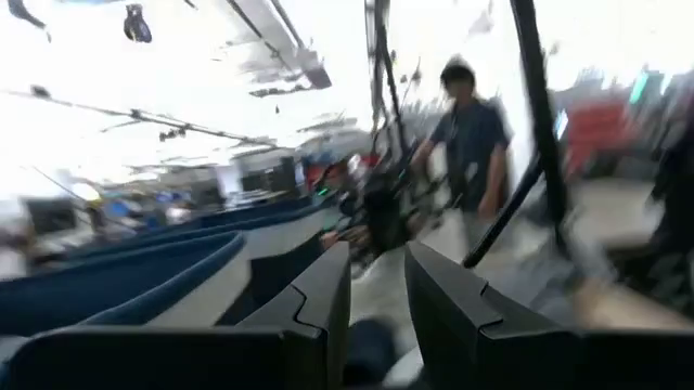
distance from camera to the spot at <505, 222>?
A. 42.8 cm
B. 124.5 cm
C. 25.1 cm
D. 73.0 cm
D.
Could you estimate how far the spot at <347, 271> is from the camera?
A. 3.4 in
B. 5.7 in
A.
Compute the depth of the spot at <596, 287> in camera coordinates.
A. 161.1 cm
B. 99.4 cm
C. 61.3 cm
C.
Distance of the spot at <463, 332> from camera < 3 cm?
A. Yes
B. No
B.
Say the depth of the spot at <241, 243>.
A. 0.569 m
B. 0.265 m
B.
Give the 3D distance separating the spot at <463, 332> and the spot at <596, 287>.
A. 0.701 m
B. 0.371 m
A.
